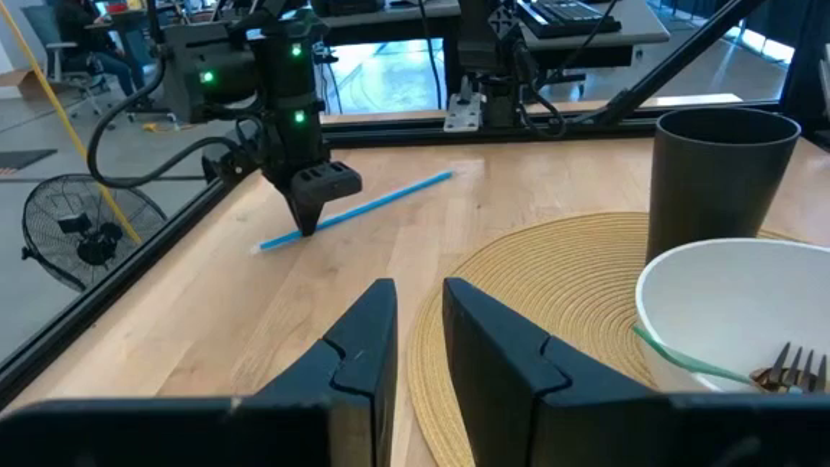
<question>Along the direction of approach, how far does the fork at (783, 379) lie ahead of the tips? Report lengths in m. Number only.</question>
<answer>0.125</answer>
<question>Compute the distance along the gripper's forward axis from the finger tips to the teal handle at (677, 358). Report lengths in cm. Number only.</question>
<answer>8.3</answer>
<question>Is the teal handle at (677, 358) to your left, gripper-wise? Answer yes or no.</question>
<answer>no</answer>
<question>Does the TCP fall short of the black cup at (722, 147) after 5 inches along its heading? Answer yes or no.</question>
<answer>yes</answer>
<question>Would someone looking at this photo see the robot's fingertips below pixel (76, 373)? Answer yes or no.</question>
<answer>no</answer>
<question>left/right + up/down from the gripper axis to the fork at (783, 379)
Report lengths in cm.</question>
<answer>22.9 to the right, 12.9 down</answer>
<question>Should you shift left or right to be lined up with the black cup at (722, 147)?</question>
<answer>right</answer>
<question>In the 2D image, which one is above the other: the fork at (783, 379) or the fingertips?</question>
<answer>the fingertips</answer>
